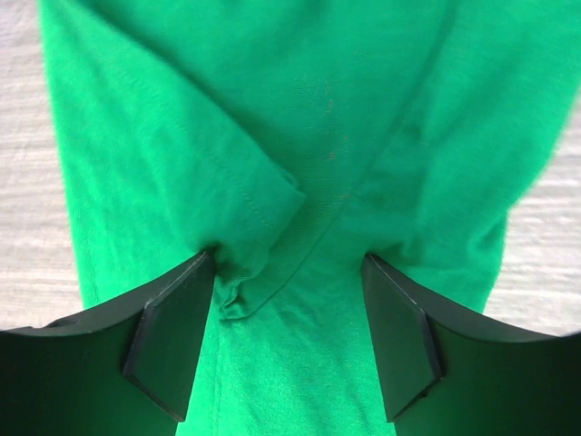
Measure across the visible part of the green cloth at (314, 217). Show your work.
Real span ≈ 19.6 cm
Opposite edges: (70, 217), (506, 217)
Span in pixels = 506 - 70 = 436 px
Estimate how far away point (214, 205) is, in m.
0.153
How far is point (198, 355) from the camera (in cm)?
12.8
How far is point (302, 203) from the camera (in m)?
0.146
